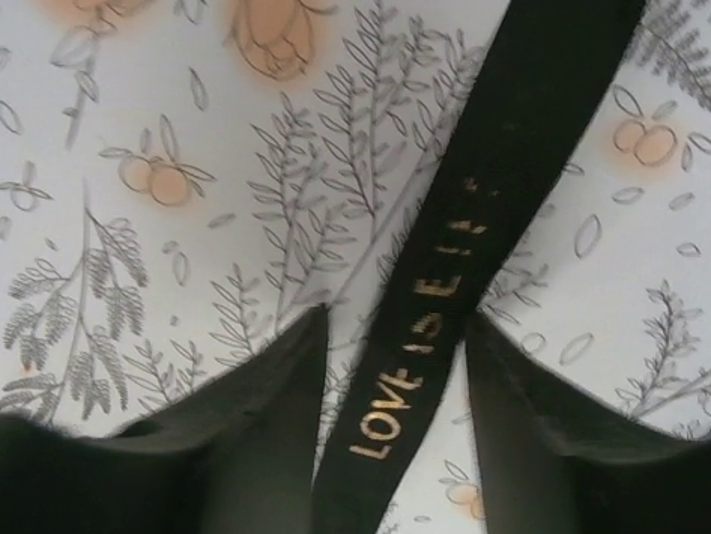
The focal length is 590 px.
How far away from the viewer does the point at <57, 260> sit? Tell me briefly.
Maybe 6.1 inches.
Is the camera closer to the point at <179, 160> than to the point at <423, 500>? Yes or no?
Yes
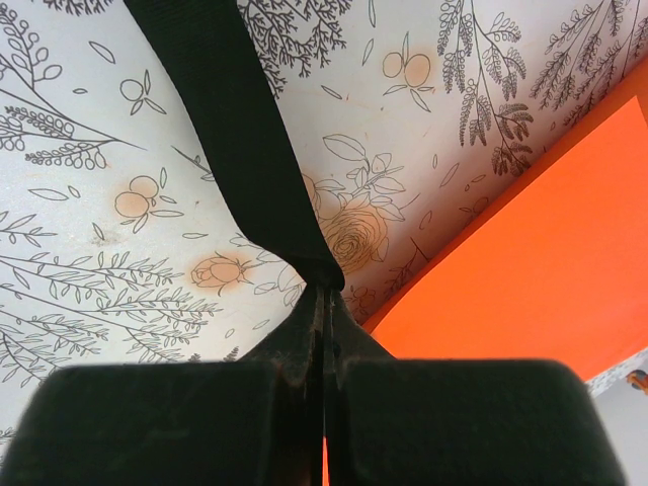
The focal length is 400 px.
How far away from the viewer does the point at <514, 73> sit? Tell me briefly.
Maybe 6.2 inches.
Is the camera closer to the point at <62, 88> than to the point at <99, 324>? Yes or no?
Yes
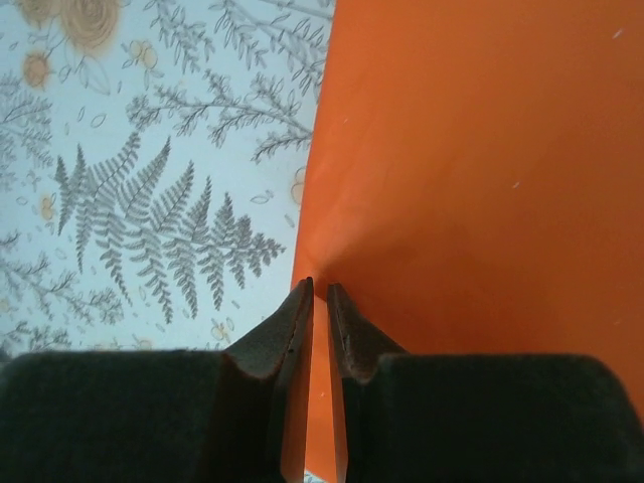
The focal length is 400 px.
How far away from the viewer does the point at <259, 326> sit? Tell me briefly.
Maybe 3.9 inches.
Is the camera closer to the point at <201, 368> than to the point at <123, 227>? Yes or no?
Yes
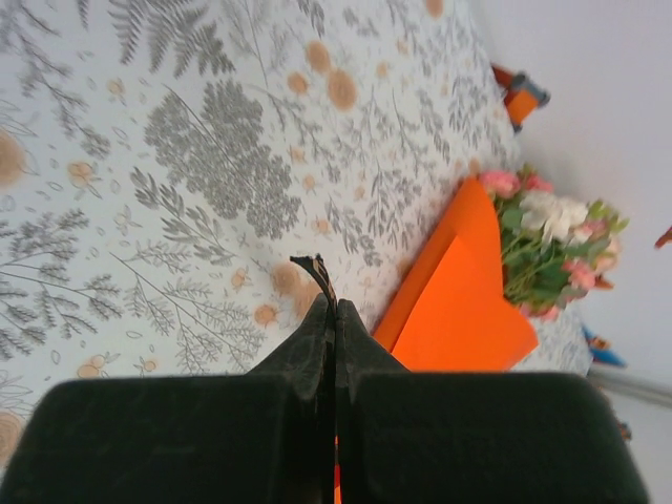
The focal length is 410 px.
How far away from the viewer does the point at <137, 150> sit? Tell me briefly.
Maybe 12.0 inches.
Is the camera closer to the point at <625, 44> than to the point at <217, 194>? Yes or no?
No
